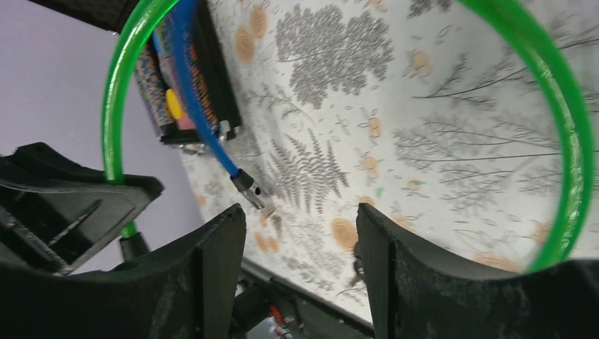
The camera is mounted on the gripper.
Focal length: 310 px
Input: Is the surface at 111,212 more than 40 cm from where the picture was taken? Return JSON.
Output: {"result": false}
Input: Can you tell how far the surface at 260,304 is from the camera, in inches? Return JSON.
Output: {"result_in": 21.0}
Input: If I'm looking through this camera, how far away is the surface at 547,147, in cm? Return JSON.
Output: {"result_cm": 16.5}
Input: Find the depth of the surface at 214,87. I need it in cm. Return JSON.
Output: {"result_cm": 37.3}
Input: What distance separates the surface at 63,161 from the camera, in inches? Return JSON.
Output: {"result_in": 9.7}
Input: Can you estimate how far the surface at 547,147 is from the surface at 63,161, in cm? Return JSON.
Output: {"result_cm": 33.9}
